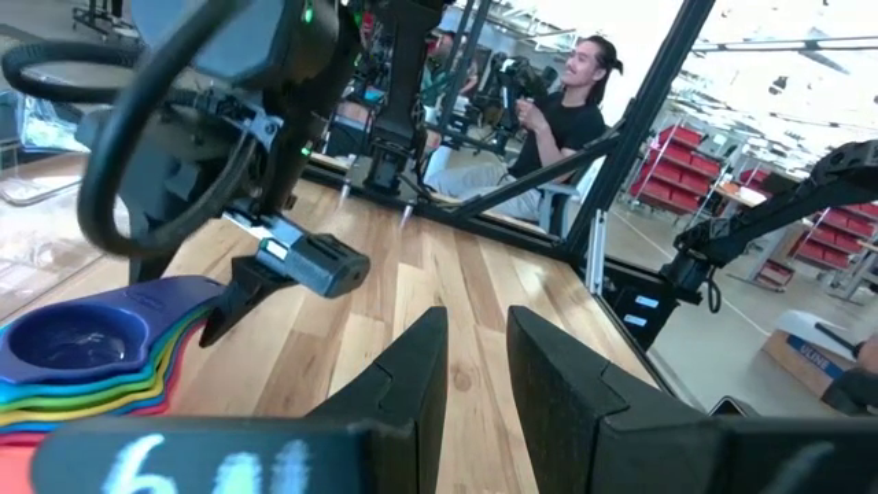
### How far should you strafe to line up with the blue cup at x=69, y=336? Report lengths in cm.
left by 18.8

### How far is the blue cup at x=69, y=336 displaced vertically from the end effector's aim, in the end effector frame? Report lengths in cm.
down by 5.5

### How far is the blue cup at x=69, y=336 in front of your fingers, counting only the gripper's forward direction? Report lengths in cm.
8.6

